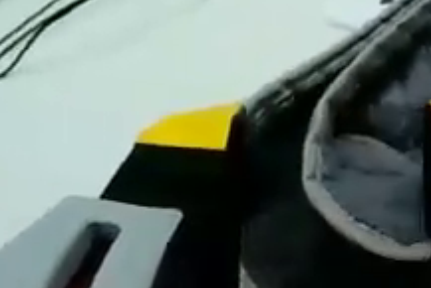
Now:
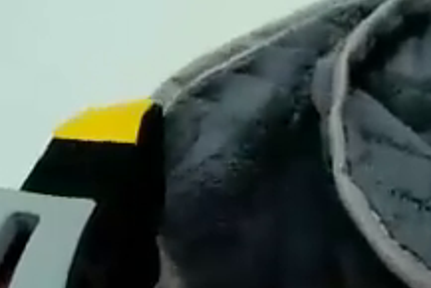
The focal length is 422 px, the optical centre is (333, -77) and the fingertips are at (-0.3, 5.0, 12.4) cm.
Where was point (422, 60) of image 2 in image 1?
[407, 88]
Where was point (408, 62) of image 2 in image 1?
[397, 92]
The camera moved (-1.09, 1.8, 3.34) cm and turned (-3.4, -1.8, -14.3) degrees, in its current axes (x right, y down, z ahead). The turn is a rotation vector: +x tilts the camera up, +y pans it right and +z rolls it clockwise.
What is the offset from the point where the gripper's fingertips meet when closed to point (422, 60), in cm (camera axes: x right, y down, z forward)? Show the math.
Same point in image 1: (407, 88)
Lens distortion: noticeable, but triangulation still works here
Without the rotation = (407, 88) rotated by (3.4, 1.8, 14.3) degrees = (379, 75)
Disparity in x = 379 − 422 = -43 px
Pixels from centre = 379 − 333 = 46 px
Depth = (focal length × move right − pixels from centre × move ahead) ÷ disparity = (422 × (-1.09) − 46 × 3.34) ÷ (-43) = (-459.98 − 153.64) ÷ (-43) = -613.62 ÷ (-43) = 14.3 cm
Right of the camera ≈ 3.2 cm
Down from the camera ≈ 4.9 cm
From the fingertips = (right, down, depth) − fingertips = (3.2, 4.9, 14.3) − (-0.3, 5.0, 12.4) = (3.5, -0.1, 1.9) cm
Would closing now pinch that exact spot? no
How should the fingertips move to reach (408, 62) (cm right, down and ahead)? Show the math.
Same point in image 1: (397, 92)
Lens distortion: noticeable, but triangulation still works here
Without the rotation = (397, 92) rotated by (3.4, 1.8, 14.3) degrees = (369, 76)
Disparity in x = 369 − 408 = -39 px
Pixels from centre = 369 − 333 = 36 px
Depth = (focal length × move right − pixels from centre × move ahead) ÷ disparity = (422 × (-1.09) − 36 × 3.34) ÷ (-39) = (-459.98 − 120.24) ÷ (-39) = -580.22 ÷ (-39) = 14.9 cm
Right of the camera ≈ 2.8 cm
Down from the camera ≈ 5.2 cm
From the fingertips = (right, down, depth) − fingertips = (2.8, 5.2, 14.9) − (-0.3, 5.0, 12.4) = (3.1, 0.2, 2.5) cm
Would closing now pinch that exact spot? no
